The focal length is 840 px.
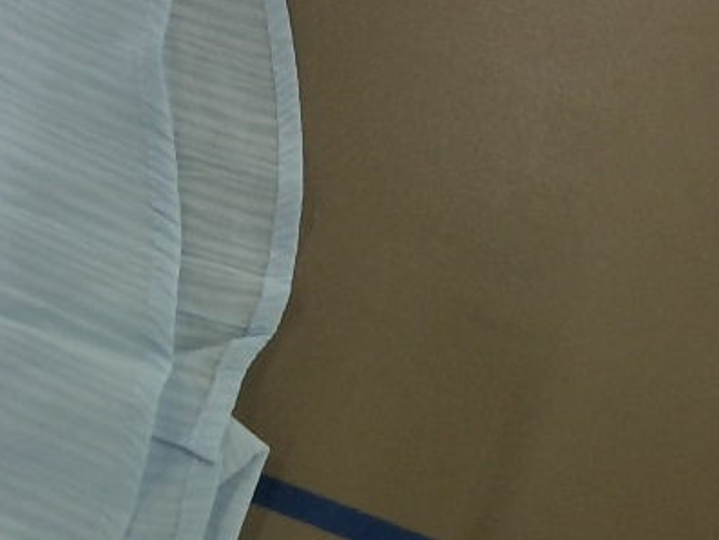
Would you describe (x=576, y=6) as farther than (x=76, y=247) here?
Yes

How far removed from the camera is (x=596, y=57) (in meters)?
0.292

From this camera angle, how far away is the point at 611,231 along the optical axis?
0.284 meters

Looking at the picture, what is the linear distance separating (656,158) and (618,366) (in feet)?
0.235

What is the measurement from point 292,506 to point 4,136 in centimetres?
14.8

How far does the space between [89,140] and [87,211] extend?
0.92 inches

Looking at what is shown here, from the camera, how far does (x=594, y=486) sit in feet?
0.892

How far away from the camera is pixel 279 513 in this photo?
0.255 metres

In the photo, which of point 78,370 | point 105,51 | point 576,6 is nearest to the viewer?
point 78,370

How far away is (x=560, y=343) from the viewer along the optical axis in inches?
10.86

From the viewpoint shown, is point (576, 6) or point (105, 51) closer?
point (105, 51)

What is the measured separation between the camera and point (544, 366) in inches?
10.79

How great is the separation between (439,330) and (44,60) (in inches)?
6.08

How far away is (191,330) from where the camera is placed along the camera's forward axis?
0.258 metres

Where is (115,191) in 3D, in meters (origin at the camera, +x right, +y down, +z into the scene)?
(-0.078, -0.025, 0.262)

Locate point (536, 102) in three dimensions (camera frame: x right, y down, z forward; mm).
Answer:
(59, -56, 285)

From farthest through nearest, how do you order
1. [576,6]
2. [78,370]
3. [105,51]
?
[576,6] → [105,51] → [78,370]

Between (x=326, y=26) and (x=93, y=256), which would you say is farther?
(x=326, y=26)

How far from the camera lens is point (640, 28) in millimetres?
296

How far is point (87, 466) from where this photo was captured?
24.5 cm

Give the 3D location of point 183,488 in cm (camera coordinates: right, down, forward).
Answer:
(-5.3, 6.6, 24.7)

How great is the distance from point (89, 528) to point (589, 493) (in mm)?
156

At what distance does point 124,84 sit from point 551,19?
0.475 ft
